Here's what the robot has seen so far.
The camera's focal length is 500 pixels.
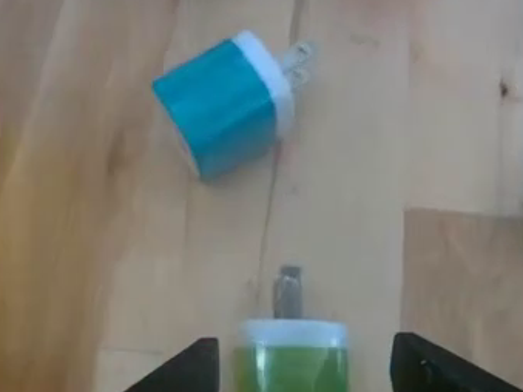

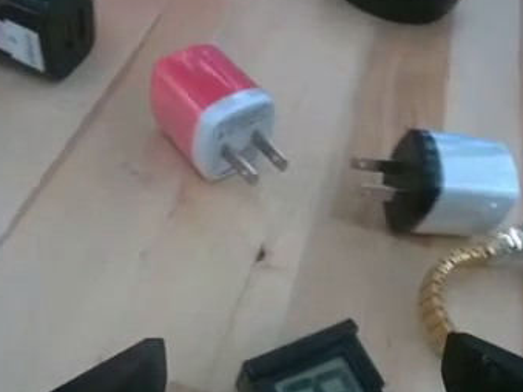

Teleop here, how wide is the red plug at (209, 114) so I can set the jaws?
Something like 1.8 in.
